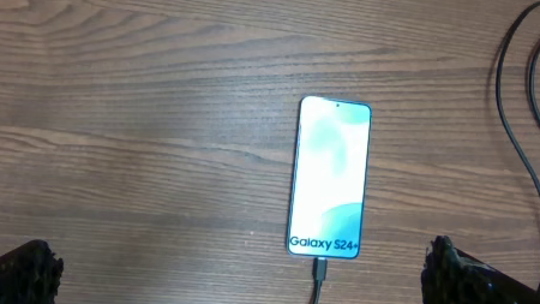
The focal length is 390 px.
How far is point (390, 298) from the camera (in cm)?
40.6
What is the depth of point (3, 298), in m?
0.076
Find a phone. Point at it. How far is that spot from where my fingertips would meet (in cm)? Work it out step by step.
Where the fingertips would meet: pixel (241, 263), depth ≈ 9.5 cm
Phone: pixel (334, 119), depth ≈ 40.0 cm
Forward = object depth − fingertip depth = 40.0 − 9.5 = 30.5 cm
Right of the fingertips ≈ 9.1 cm
Down from the fingertips ≈ -4.0 cm
Total distance = √(forward² + right² + down²) = √(30.5² + 9.1² + (-4.0)²) = 32.1 cm
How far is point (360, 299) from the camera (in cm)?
40.2
